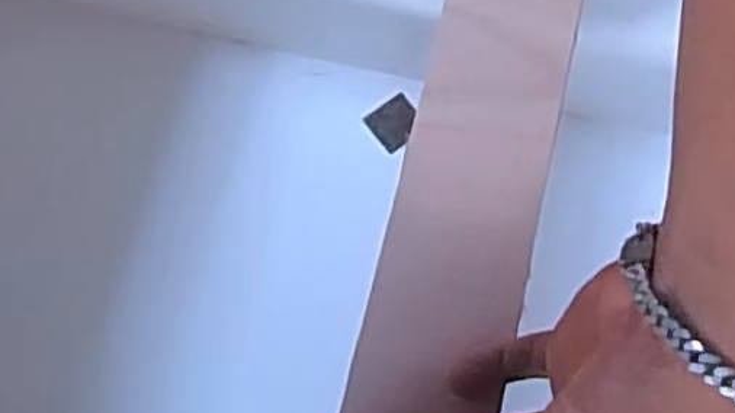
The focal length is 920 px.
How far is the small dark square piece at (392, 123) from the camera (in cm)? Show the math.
Edge pixels: (374, 139), (415, 107)
Physical size ≈ 4.4 cm
Size in the image = √((415 - 374)² + (139 - 107)²) = 52 px
Depth = focal length × physical size / size in the image = 920 × 4.4 / 52 = 77.8 cm
